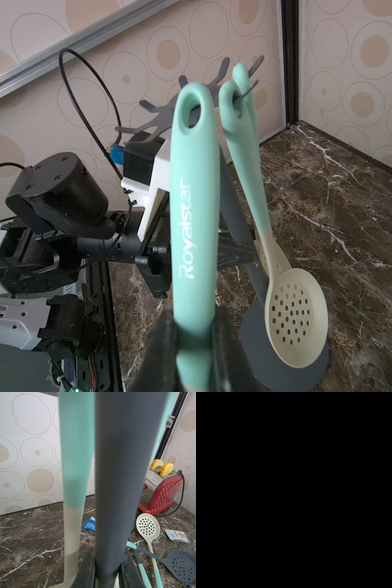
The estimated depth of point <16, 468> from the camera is 0.423 m.
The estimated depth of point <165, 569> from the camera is 0.343 m.
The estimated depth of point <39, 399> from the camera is 0.359 m.
